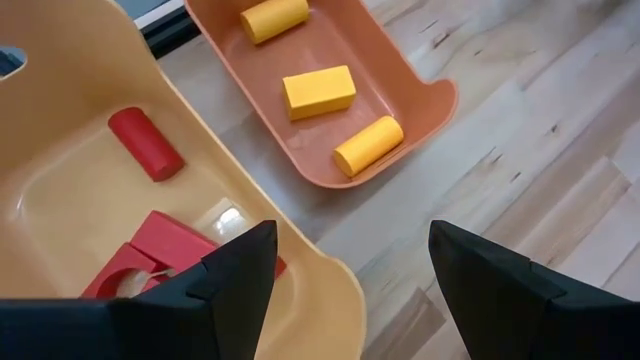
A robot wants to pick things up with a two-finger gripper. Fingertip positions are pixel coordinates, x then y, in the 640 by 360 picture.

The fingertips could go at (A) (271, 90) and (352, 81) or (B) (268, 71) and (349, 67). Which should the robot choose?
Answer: A

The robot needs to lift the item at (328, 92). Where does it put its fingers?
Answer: [[305, 64], [314, 137]]

